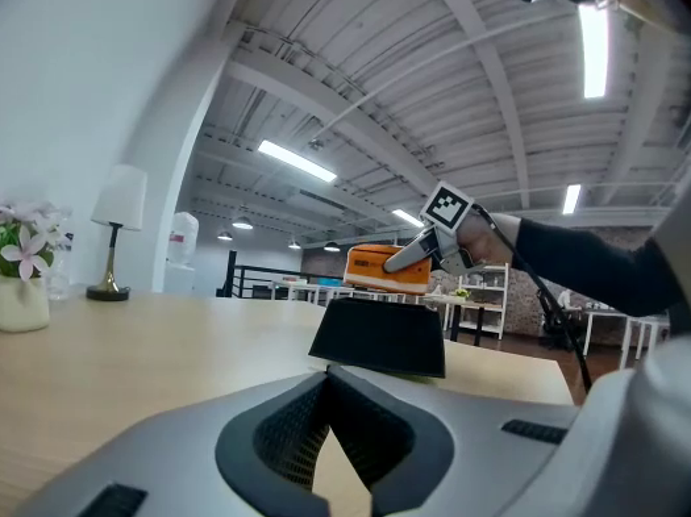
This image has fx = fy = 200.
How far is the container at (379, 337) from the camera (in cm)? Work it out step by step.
Physical span ≈ 19.6 cm
Edges: (318, 329), (443, 342)
Span in pixels = √((443 - 318)² + (342 - 329)²) = 126 px
Distance from the camera = focal length · physical span / span in pixels = 200 · 19.6 / 126 = 31.1 cm
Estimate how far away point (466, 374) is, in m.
0.264
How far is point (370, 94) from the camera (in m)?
1.354
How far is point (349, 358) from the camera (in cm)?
27.5
